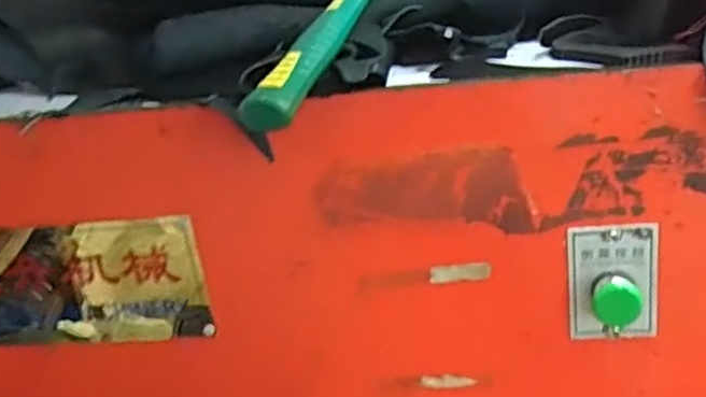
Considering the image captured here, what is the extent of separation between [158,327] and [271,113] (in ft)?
0.822

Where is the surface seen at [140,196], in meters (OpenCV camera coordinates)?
(-0.157, -0.002, 0.563)

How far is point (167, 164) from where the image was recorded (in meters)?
0.537

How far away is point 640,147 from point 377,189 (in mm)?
177

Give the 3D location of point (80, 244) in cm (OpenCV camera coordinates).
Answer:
(-20.4, 3.4, 57.6)

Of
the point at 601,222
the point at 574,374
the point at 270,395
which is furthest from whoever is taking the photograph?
the point at 270,395

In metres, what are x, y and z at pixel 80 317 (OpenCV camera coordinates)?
(-0.216, 0.094, 0.613)

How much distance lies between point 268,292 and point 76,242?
149mm

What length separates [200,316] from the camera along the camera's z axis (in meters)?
0.590

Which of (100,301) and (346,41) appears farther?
(100,301)

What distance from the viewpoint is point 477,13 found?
542 mm

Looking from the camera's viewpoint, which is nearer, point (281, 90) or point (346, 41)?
point (281, 90)

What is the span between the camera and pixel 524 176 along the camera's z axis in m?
0.496

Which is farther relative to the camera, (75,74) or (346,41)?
(75,74)

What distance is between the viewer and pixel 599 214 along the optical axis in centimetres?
50.0

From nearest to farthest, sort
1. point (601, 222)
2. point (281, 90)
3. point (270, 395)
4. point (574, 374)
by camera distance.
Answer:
point (281, 90)
point (601, 222)
point (574, 374)
point (270, 395)

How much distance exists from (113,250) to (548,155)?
323 mm

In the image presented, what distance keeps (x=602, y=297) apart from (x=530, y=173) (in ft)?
0.332

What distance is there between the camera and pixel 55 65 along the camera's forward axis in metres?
0.618

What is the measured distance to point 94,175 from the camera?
22.41 inches

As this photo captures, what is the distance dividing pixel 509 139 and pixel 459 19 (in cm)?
11.4

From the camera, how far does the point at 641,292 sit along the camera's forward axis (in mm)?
516

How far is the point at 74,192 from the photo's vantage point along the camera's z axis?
0.596 metres
